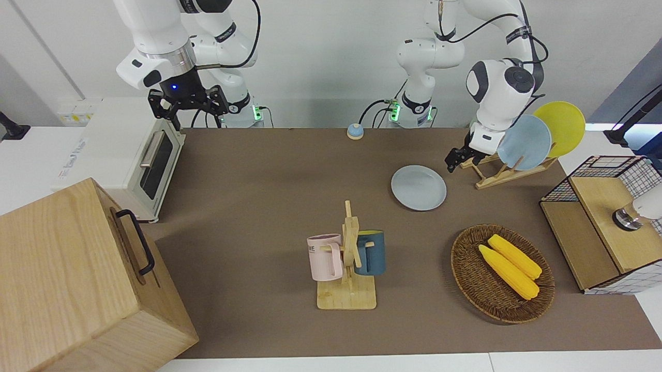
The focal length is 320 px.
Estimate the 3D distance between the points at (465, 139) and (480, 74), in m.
0.184
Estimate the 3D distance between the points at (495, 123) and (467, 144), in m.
0.112
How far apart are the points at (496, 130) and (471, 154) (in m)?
0.127
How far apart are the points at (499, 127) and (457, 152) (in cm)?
13.5
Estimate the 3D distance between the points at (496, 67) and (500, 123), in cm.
13.2
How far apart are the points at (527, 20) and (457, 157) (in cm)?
38.1
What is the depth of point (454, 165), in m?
0.948
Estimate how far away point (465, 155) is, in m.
0.925
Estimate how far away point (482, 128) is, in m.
0.813
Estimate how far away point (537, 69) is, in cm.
78.6
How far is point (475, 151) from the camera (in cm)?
88.5
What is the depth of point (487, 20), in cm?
84.8
